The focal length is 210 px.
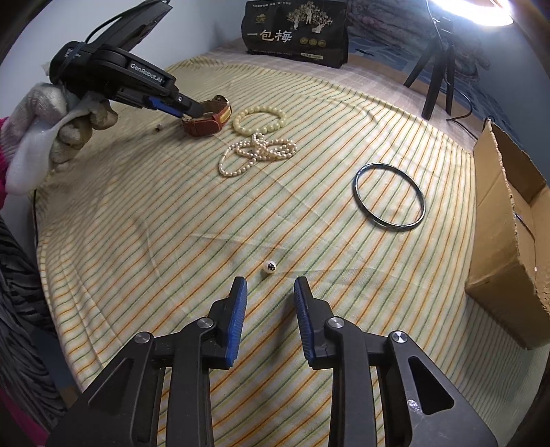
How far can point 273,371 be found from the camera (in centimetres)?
10.5

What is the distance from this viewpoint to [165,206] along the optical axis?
168 millimetres

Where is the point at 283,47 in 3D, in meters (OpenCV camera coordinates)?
(0.028, -0.378, 0.321)

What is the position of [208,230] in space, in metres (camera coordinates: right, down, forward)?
(-0.046, 0.002, 0.153)

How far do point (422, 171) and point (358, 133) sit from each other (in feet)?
0.26

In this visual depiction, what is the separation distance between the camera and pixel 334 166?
0.571 ft

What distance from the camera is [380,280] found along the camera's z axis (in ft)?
0.41

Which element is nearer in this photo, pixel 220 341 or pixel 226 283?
pixel 220 341

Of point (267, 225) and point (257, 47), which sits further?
point (257, 47)

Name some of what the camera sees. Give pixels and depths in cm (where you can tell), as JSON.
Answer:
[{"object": "dark bangle", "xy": [389, 194]}, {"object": "black printed bag", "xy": [296, 34]}, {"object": "small white bead", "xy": [270, 266], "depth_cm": 13.5}, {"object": "bead bracelet", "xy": [260, 119]}, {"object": "tripod", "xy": [437, 76]}, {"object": "pearl necklace", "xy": [258, 153]}]

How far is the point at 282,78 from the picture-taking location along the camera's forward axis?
275 mm

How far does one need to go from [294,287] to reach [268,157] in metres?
0.12

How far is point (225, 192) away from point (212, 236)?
0.04m

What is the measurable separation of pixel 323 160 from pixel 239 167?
75mm

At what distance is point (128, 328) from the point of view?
11.8 centimetres

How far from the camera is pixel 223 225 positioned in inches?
6.04

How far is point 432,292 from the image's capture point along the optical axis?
11.6cm

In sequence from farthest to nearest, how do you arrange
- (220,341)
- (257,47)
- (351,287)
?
1. (257,47)
2. (351,287)
3. (220,341)
